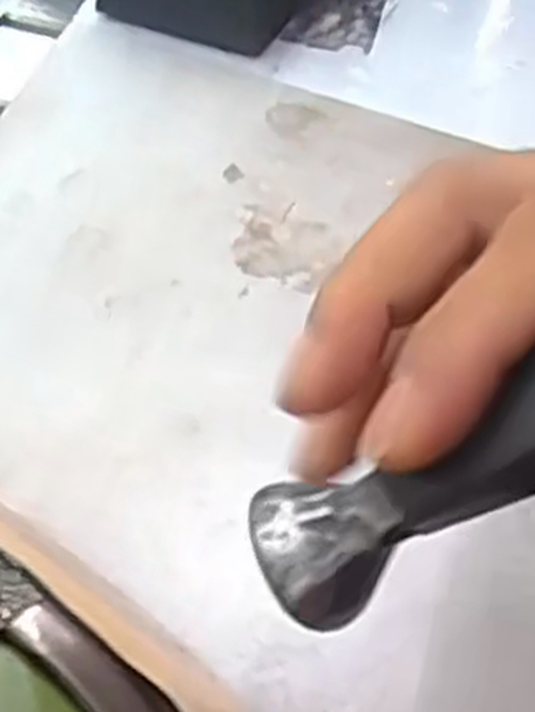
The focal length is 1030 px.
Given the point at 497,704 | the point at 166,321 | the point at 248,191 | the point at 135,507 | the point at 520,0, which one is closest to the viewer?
the point at 497,704

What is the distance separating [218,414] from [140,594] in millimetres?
59

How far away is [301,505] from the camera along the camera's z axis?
0.194 meters

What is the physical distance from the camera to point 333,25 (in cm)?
43.0

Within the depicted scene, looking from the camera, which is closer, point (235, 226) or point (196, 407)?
point (196, 407)

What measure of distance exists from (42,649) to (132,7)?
30.1 cm

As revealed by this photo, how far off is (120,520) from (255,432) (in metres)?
0.047

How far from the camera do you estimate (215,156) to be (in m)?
0.379

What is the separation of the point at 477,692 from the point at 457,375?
128 millimetres

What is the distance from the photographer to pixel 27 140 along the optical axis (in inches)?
14.77

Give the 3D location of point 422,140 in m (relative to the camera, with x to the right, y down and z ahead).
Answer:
(0.060, -0.083, 0.389)

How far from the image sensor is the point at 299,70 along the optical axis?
40.9cm

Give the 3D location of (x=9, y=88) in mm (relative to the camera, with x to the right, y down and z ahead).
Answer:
(-122, -126, 474)

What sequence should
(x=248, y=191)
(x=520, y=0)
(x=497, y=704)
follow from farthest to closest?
(x=520, y=0), (x=248, y=191), (x=497, y=704)

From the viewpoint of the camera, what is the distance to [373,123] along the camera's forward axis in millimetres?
393

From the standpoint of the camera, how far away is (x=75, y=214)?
0.356 metres

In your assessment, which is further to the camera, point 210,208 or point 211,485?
point 210,208

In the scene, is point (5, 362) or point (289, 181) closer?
point (5, 362)

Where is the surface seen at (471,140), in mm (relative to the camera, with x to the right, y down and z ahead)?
(79, -84, 392)

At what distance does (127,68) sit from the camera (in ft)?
1.331

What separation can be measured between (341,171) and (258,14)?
0.255 ft

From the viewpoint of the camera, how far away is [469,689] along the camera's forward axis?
26.7cm

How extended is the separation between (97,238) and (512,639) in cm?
18.4
